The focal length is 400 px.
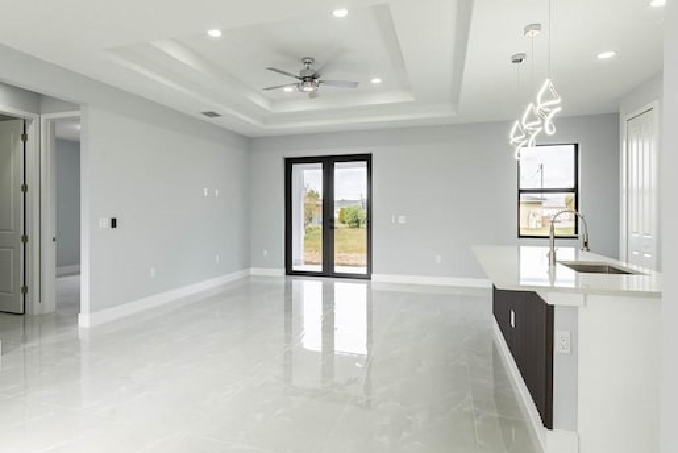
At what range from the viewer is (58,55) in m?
3.69

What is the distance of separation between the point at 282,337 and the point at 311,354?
56 centimetres

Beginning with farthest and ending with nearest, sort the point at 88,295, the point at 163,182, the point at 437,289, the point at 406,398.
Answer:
the point at 437,289
the point at 163,182
the point at 88,295
the point at 406,398

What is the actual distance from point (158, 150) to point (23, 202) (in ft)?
5.47

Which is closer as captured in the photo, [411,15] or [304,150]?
[411,15]

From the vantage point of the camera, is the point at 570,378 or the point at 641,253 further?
the point at 641,253

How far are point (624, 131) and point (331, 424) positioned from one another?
528 cm

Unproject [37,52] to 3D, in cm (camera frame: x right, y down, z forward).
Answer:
(-275, -159, 359)

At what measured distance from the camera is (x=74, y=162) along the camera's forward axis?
313 inches

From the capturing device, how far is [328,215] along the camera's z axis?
7.39 metres

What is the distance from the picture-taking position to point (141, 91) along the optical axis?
4.78 metres

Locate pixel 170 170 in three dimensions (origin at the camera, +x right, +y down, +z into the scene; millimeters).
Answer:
(-2361, -789, 5572)

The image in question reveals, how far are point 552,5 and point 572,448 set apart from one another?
2.79 meters

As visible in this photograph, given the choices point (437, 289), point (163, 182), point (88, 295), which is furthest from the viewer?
point (437, 289)

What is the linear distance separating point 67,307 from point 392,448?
16.2 ft

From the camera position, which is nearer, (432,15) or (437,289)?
(432,15)

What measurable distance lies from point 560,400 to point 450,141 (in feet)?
16.9

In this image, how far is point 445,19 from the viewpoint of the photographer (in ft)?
10.3

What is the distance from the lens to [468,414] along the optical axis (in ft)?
8.32

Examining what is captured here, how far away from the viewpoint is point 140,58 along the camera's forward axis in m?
4.17

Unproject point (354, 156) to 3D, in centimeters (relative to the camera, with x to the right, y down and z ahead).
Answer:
(28, -127, 717)

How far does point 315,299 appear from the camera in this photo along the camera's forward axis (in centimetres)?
567

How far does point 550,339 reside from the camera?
2114 millimetres
